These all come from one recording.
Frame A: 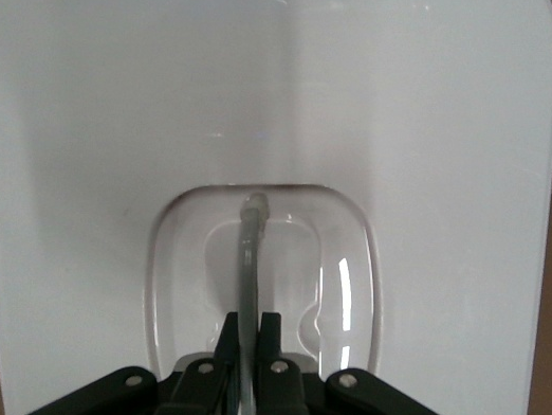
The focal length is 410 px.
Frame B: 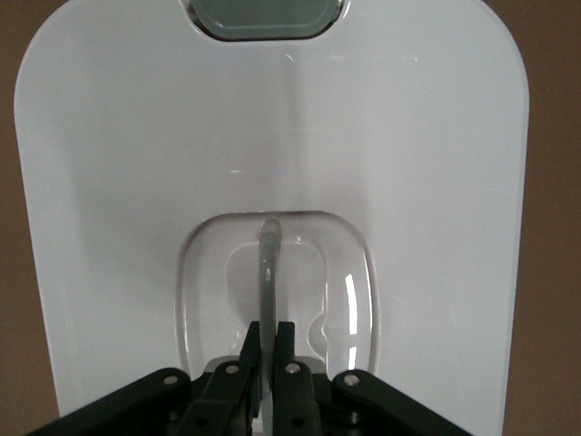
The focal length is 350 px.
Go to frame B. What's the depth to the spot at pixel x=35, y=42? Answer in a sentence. It's about 15.3 centimeters away.
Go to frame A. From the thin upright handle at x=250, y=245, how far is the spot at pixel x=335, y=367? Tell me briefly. ~6.9 centimeters
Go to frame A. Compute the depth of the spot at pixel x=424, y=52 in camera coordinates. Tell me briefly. About 16.4 centimeters.
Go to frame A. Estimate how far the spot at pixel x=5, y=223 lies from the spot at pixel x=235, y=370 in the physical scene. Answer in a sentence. It's about 12.3 centimeters.
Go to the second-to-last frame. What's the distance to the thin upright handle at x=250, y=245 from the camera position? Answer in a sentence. The camera is 15.7 centimeters from the thin upright handle at x=250, y=245.
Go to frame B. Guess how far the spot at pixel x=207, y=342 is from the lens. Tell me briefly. Approximately 17.0 centimeters.
